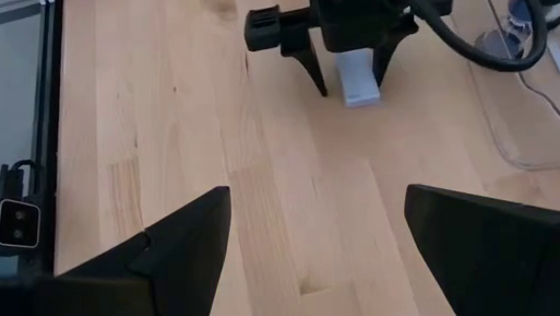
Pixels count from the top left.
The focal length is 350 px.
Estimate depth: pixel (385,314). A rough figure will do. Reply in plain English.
It's 30 centimetres away.

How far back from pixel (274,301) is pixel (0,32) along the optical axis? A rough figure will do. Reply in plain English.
Roughly 16 centimetres.

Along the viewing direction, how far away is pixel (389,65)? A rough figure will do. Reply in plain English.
Maybe 38 centimetres.

